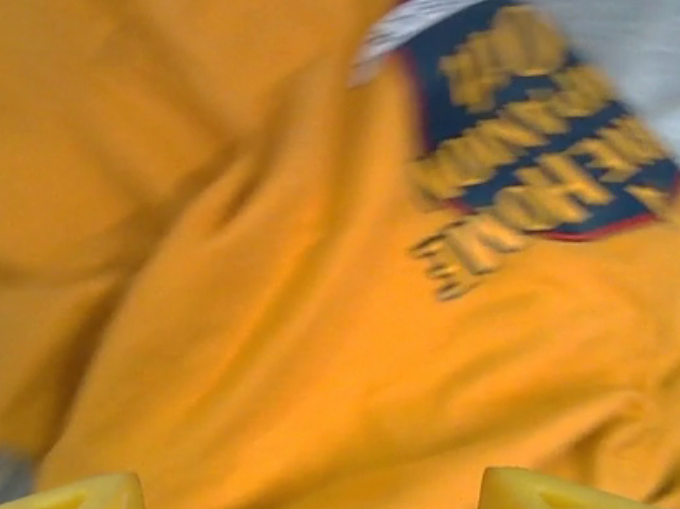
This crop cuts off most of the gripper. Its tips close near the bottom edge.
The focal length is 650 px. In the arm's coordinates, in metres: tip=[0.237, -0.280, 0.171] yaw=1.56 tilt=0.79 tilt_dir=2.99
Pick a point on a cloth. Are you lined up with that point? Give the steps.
Cloth: at (100, 213)
Spot straight below the gripper: (254, 498)
Gap right in the picture ~ -0.059 m
Gap up in the picture ~ 0.100 m
Picture right, in the arm's axes = (cos(yaw), sin(yaw)) = (cos(1.56), sin(1.56)) = (0.011, 1.000)
Picture up, in the arm's axes = (-sin(yaw), cos(yaw)) = (-1.000, 0.011)
Move = gap right * picture right + gap up * picture up = -0.059 * (0.011, 1.000) + 0.100 * (-1.000, 0.011) = (-0.101, -0.058) m
Target = tip + move = (0.237, -0.280) + (-0.101, -0.058) = (0.136, -0.338) m
Length of the move = sqrt((-0.101)**2 + (-0.058)**2) = 0.116 m
Lined up (within 0.02 m)? 0.116 >= 0.02, so no
